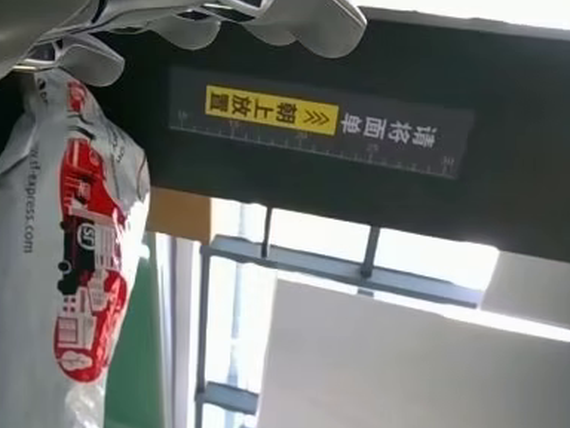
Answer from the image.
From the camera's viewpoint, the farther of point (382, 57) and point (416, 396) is point (416, 396).
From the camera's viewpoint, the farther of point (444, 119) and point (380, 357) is point (380, 357).
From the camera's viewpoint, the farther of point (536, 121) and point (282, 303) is point (282, 303).
